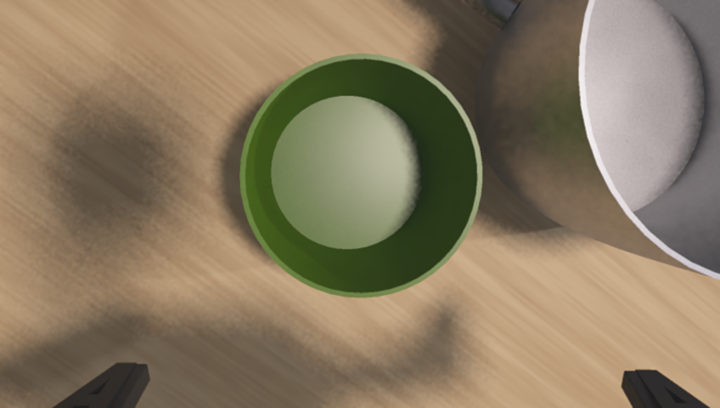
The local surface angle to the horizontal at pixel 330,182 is 0°.
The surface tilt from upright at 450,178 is 6°.
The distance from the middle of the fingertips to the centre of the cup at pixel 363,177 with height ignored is 4.0 cm.
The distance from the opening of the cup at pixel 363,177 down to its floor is 4.6 cm.
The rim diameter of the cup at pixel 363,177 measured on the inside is 6.2 cm.
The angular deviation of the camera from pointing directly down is 8°.
